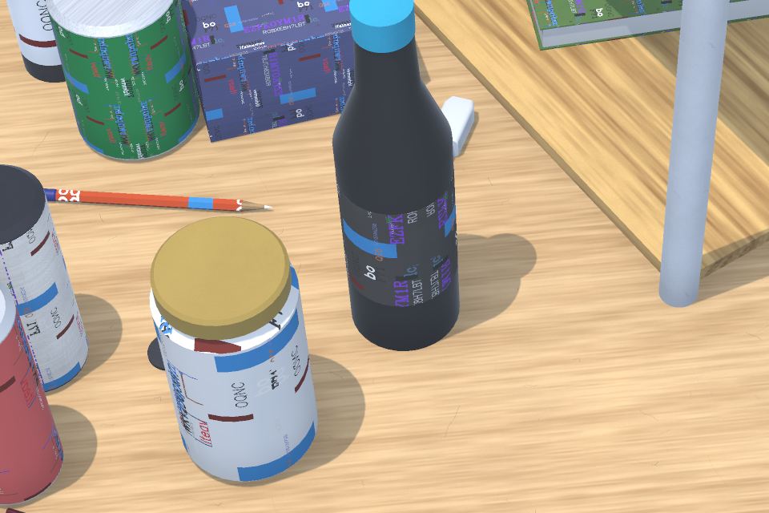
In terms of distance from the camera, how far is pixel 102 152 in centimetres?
118.0

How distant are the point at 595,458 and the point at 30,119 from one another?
16.23 inches

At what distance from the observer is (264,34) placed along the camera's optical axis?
114.7cm

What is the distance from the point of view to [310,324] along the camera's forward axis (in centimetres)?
110.0

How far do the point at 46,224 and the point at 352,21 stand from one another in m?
0.19

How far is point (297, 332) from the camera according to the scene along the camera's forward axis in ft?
3.19

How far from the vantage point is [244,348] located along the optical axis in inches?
37.20

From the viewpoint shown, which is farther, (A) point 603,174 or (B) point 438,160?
(A) point 603,174

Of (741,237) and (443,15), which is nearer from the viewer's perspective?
(741,237)

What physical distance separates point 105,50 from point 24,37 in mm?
116

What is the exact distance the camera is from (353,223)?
3.329 feet

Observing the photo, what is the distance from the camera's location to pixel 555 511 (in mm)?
1016

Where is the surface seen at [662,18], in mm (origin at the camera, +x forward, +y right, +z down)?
(1204, 168, -144)

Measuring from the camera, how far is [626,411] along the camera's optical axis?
3.452 feet

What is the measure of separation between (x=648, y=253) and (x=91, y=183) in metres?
0.33

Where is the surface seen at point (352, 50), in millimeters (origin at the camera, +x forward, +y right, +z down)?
(1159, -19, -120)

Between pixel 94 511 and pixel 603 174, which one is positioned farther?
pixel 603 174
